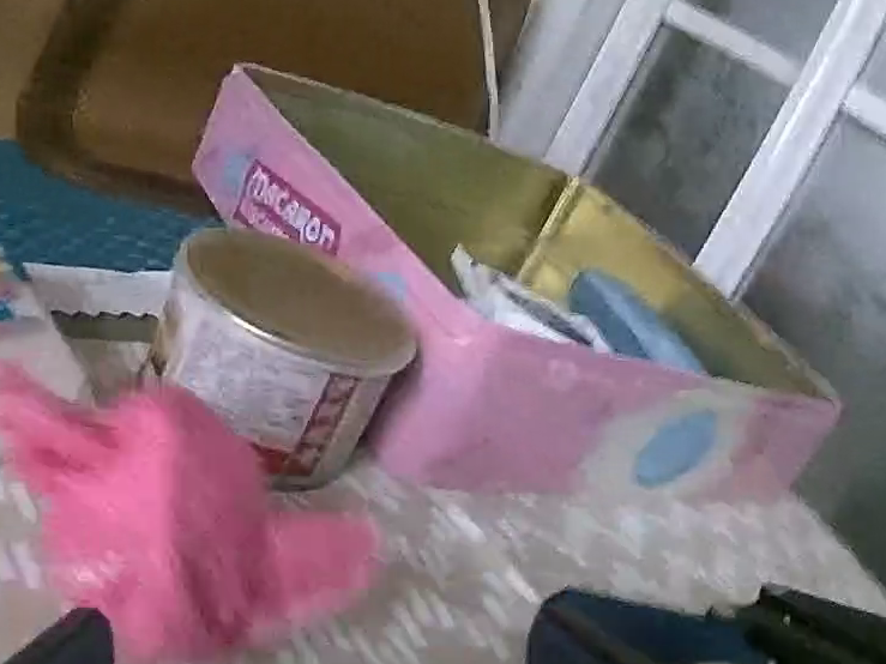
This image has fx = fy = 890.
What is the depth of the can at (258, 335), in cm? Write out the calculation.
Actual size ~ 8.0 cm
Endpoints: (171, 273), (372, 418)
Size in pixels = sqrt((372 - 171)**2 + (418 - 273)**2) = 248 px
Distance = focal length * actual size / size in pixels = 890 * 8.0 / 248 = 28.7 cm
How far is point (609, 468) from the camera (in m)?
0.370
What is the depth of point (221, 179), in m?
0.478
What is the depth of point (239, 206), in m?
0.453
